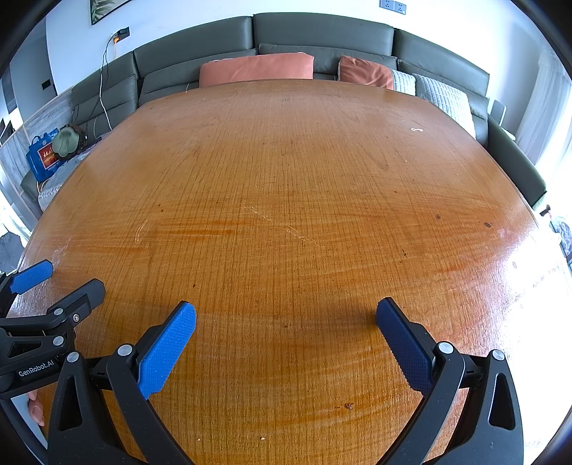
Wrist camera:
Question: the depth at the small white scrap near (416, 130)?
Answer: 25.2 cm

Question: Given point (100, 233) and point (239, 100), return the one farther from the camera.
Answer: Point (239, 100)

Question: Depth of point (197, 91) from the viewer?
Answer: 38.0 cm

